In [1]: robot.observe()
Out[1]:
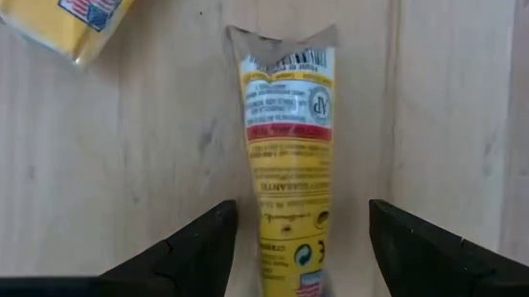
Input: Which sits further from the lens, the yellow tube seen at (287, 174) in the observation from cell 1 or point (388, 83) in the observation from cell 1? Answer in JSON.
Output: {"result": "point (388, 83) in the observation from cell 1"}
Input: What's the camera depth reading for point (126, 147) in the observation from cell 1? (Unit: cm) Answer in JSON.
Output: {"result_cm": 11.0}
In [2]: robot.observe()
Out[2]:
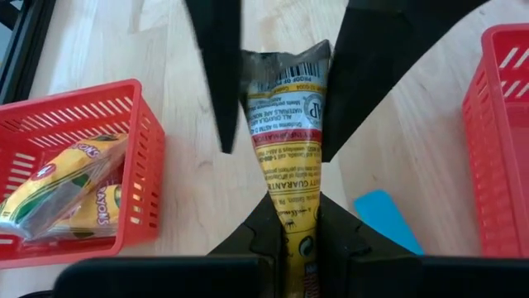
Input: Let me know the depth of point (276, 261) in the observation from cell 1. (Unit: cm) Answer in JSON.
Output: {"result_cm": 9.4}
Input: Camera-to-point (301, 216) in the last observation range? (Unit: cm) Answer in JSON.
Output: {"result_cm": 7.9}
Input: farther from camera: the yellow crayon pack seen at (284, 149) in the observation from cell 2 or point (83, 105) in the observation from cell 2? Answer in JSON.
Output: {"result": "point (83, 105) in the observation from cell 2"}
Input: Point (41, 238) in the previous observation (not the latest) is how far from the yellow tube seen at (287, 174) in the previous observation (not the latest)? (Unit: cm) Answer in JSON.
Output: {"result_cm": 9.0}
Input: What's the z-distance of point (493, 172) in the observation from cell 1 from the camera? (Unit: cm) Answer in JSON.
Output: {"result_cm": 11.5}
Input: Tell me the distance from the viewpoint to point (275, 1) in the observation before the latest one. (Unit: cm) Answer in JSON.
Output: {"result_cm": 11.2}
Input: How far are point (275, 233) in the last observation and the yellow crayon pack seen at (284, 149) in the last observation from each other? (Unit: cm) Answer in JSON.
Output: {"result_cm": 2.5}
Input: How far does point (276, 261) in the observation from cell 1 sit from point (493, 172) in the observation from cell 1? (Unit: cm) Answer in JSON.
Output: {"result_cm": 9.0}
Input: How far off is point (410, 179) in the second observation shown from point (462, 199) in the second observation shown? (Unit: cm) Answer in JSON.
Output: {"result_cm": 3.2}
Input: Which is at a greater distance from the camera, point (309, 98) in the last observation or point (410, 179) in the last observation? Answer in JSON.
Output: {"result": "point (410, 179) in the last observation"}
